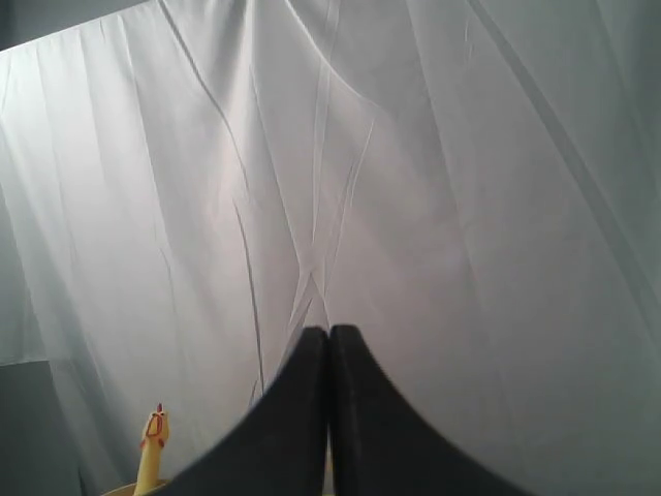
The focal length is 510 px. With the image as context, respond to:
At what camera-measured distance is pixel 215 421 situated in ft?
2.957

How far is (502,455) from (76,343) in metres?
0.795

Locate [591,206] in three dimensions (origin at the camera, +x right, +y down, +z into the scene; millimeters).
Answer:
(373, -28, 728)

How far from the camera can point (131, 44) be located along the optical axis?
0.970 meters

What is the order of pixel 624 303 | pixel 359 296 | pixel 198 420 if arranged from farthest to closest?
pixel 198 420
pixel 359 296
pixel 624 303

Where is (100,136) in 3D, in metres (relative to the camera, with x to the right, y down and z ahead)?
(-0.439, -0.171, 0.987)

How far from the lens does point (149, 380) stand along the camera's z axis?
949 mm

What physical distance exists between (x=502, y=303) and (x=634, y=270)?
0.180m

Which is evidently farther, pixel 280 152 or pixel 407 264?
pixel 280 152

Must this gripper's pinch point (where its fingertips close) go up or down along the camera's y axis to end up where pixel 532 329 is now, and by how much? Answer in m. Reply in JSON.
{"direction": "down", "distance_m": 0.118}

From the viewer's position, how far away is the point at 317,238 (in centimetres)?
84.5

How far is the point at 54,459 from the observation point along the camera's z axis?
1033 millimetres

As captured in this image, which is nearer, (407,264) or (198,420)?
(407,264)

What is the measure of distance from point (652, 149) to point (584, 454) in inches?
17.14

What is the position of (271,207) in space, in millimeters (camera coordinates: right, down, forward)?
(-99, -32, 871)

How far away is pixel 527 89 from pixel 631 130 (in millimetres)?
152

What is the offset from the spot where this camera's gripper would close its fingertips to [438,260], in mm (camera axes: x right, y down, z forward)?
(170, 22, 667)

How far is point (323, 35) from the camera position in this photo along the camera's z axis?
2.800 feet

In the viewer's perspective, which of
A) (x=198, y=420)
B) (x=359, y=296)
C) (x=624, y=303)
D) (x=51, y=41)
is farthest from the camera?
(x=51, y=41)

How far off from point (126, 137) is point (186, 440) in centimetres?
56.9

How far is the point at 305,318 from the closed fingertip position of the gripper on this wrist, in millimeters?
741

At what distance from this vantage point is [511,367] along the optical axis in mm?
752

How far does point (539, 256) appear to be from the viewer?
0.745 m

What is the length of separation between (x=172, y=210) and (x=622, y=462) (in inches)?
31.79

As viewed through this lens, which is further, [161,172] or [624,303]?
[161,172]

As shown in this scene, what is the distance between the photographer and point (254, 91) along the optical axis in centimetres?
88.8

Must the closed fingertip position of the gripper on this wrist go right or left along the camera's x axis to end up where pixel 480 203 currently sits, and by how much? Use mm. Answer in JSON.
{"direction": "right", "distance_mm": 230}
